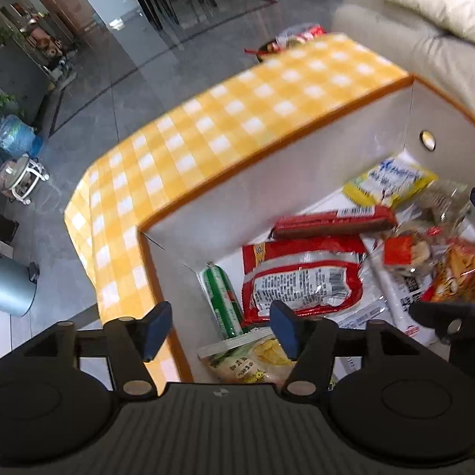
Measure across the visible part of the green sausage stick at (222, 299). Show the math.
Real span ≈ 2.4 cm
Endpoints: (211, 304), (234, 295)
Span in pixels = sqrt((234 - 211)^2 + (304 - 295)^2) = 25 px
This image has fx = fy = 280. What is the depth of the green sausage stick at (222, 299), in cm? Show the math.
Distance from the camera = focal length * real span / span in pixels = 280 * 2.4 / 25 = 26.9 cm
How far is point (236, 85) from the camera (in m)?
0.437
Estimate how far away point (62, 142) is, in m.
1.617
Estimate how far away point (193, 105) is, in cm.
45.2
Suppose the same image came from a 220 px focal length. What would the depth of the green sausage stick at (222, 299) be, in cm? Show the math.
Distance from the camera = focal length * real span / span in pixels = 220 * 2.4 / 25 = 21.1 cm
